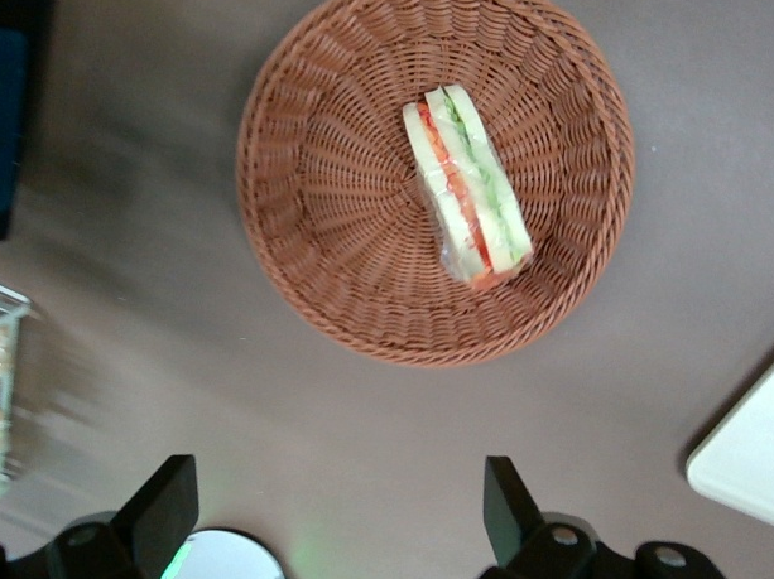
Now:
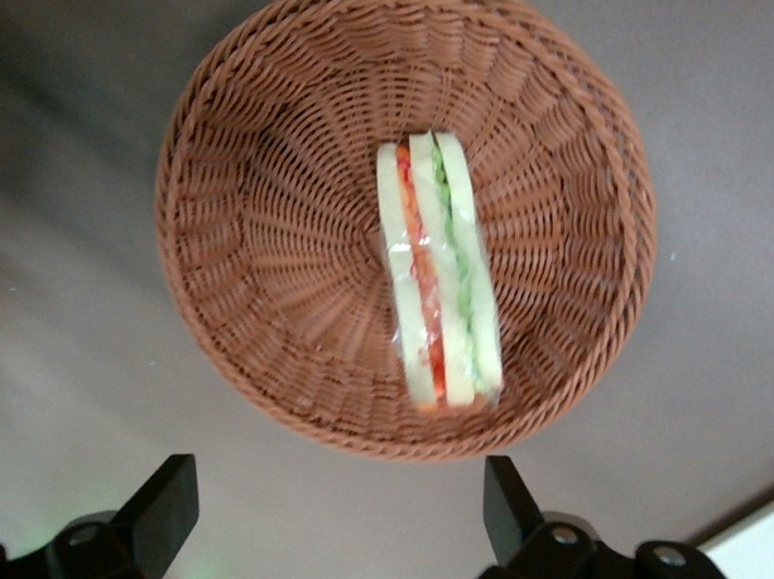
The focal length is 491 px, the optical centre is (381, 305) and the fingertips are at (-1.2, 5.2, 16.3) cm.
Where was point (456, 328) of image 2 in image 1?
[489, 216]
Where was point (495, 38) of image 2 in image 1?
[476, 3]
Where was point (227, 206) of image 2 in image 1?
[290, 185]
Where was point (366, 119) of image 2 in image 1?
[388, 90]
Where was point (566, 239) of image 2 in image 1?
[563, 151]
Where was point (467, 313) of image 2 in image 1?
[496, 205]
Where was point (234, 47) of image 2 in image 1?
[284, 53]
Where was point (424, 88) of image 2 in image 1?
[429, 57]
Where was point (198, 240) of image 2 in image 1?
[273, 214]
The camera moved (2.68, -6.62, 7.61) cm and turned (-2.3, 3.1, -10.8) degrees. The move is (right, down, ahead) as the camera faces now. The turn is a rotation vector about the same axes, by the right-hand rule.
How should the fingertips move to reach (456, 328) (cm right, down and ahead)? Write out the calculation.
Match in image 1: (489, 216)
Lens distortion: small
With the camera's turn undone = (489, 216) rotated by (2.3, -3.1, 10.8) degrees = (479, 216)
Parallax in y = 216 - 328 = -112 px
Pixels from centre = 216 - 305 = -89 px
Depth = (focal length * move down - pixels from centre * move ahead) / parallax = (491 * (-6.62) - (-89) * 7.61) / (-112) = (-3250.42 - (-677.29)) / (-112) = -2573.13 / (-112) = 23.0 cm
Right of the camera = (x - centre x) * depth / focal length = (456 - 381) * 23.0 / 491 = 3.5 cm
Down from the camera = (y - centre y) * depth / focal length = (328 - 305) * 23.0 / 491 = 1.1 cm
Offset = (right, down, depth) - fingertips = (3.5, 1.1, 23.0) - (-1.2, 5.2, 16.3) = (4.7, -4.1, 6.7) cm
Between the fingers? no
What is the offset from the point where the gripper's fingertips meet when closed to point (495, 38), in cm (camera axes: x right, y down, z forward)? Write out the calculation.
Match in image 1: (476, 3)
Lens distortion: small
With the camera's turn undone = (476, 3) rotated by (2.3, -3.1, 10.8) degrees = (508, 0)
Parallax in y = 0 - 38 = -38 px
Pixels from centre = 0 - 305 = -305 px
Depth = (focal length * move down - pixels from centre * move ahead) / parallax = (491 * (-6.62) - (-305) * 7.61) / (-38) = (-3250.42 - (-2321.05)) / (-38) = -929.37 / (-38) = 24.5 cm
Right of the camera ≈ 5.8 cm
Down from the camera ≈ -13.5 cm
Offset = (right, down, depth) - fingertips = (5.8, -13.5, 24.5) - (-1.2, 5.2, 16.3) = (7.0, -18.7, 8.2) cm
Between the fingers? no
